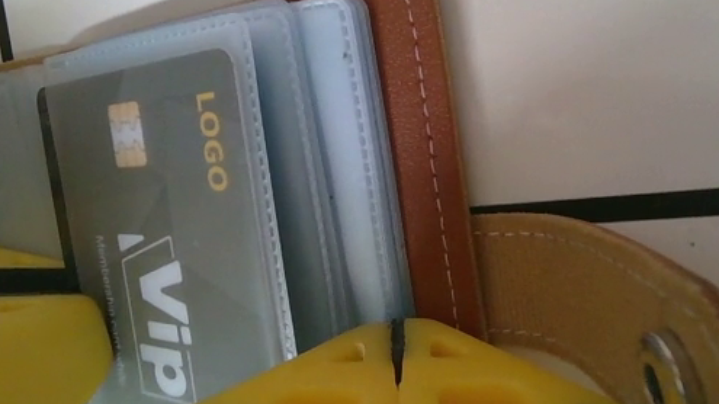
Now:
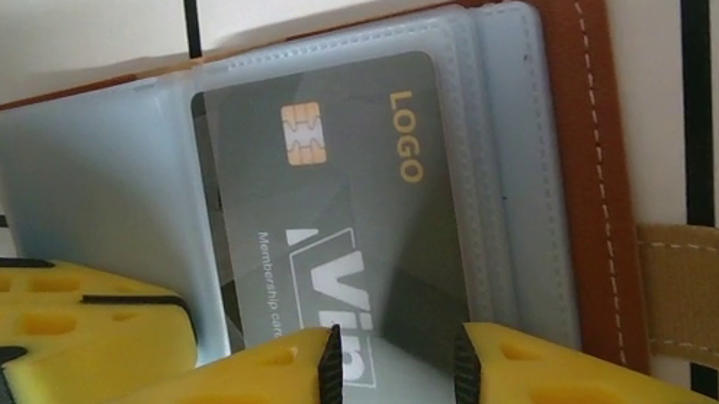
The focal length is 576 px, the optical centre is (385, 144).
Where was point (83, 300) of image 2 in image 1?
on the gripper
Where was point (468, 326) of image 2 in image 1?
on the gripper
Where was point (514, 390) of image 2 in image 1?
on the gripper
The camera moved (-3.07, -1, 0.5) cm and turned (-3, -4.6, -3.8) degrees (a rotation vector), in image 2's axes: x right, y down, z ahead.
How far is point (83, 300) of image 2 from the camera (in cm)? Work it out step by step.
Same point in image 1: it moves with the camera, so can't triangulate
Depth by eye ≈ 12.1 cm
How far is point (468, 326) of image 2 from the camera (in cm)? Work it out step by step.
Same point in image 1: it moves with the camera, so can't triangulate
Depth by eye ≈ 8.8 cm
